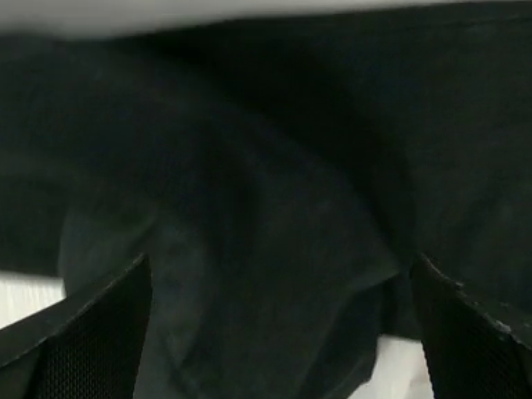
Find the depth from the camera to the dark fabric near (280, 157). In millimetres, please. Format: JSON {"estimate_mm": 247}
